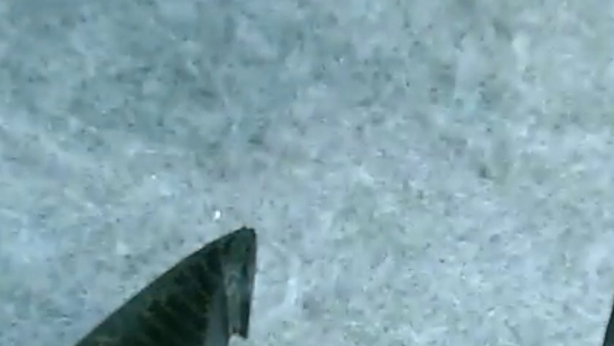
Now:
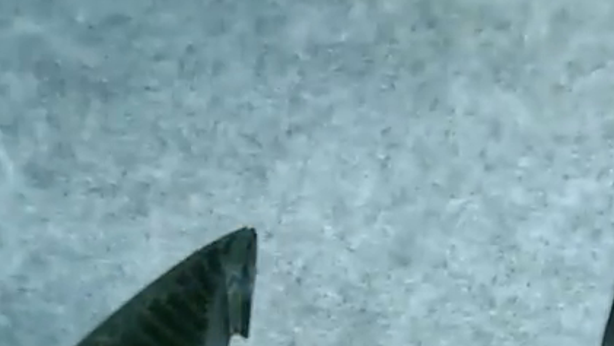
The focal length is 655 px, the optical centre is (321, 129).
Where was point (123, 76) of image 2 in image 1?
[427, 246]
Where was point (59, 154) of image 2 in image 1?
[340, 297]
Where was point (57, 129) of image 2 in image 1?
[349, 275]
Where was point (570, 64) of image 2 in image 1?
out of view
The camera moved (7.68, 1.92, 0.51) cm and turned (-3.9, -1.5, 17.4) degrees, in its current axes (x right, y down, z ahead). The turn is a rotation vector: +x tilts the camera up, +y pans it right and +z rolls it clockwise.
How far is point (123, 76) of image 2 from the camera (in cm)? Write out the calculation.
Match in image 1: (427, 246)
Lens distortion: small
Without the rotation = (427, 246) rotated by (3.9, 1.5, -17.4) degrees = (467, 162)
Shift in x = 467 - 123 = 344 px
Pixels from centre = 467 - 321 = 146 px
Depth = (focal length × move right - pixels from centre × move ahead) / shift = (655 × 7.68 - 146 × 0.51) / 344 = (5030.4 - 74.46) / 344 = 4955.94 / 344 = 14.4 cm
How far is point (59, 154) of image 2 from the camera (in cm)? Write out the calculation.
Match in image 1: (340, 297)
Lens distortion: small
Without the rotation = (340, 297) rotated by (3.9, 1.5, -17.4) degrees = (399, 235)
Shift in x = 399 - 59 = 340 px
Pixels from centre = 399 - 321 = 78 px
Depth = (focal length × move right - pixels from centre × move ahead) / shift = (655 × 7.68 - 78 × 0.51) / 340 = (5030.4 - 39.78) / 340 = 4990.62 / 340 = 14.7 cm
